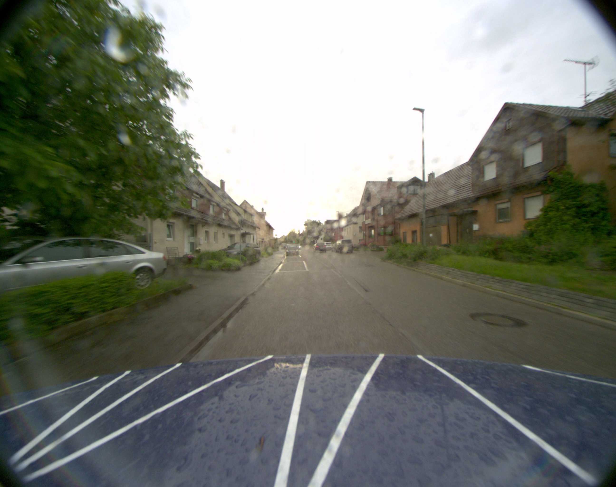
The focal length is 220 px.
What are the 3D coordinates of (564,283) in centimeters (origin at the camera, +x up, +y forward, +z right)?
(-94, 545, 644)

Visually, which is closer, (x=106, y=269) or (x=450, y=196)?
(x=106, y=269)

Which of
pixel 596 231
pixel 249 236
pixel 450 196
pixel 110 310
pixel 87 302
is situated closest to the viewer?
pixel 87 302

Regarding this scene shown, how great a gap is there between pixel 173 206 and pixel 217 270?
566 centimetres

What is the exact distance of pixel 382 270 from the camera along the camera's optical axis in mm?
11906

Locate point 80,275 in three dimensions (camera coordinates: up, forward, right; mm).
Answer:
(-601, 4480, -4742)

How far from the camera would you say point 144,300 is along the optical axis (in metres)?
5.14

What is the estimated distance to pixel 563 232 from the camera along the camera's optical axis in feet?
31.3

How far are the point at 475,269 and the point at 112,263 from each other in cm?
1113

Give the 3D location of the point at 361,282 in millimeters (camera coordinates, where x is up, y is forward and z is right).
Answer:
(-1484, 8701, 2113)

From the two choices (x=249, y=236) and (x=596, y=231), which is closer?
(x=596, y=231)

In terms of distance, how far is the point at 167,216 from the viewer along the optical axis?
5880 millimetres

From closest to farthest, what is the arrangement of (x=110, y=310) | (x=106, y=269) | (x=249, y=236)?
1. (x=110, y=310)
2. (x=106, y=269)
3. (x=249, y=236)

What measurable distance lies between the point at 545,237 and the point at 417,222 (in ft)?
38.6

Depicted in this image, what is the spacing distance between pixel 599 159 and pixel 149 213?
18.3 metres

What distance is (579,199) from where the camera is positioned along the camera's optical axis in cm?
958

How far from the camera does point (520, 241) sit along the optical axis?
1072cm

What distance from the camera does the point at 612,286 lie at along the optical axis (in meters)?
5.16

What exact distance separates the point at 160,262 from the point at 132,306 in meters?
2.05

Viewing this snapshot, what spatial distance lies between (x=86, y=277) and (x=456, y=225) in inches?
770

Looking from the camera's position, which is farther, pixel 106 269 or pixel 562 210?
pixel 562 210

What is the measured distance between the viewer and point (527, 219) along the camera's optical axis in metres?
11.3

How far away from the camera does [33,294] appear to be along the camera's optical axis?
3139 millimetres
